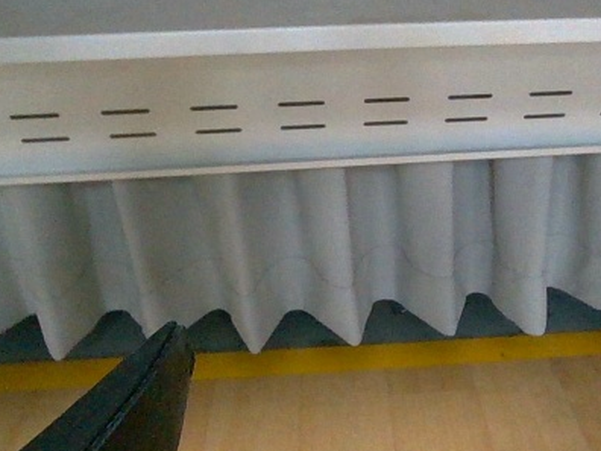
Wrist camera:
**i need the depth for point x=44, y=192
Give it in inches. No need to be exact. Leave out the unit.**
28

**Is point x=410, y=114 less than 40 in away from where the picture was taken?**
yes

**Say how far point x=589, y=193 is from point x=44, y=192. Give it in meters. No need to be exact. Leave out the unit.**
0.64

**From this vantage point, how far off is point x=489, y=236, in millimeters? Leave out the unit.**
767

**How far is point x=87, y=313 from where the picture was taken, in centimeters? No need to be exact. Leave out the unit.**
82

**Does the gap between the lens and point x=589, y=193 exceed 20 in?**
yes

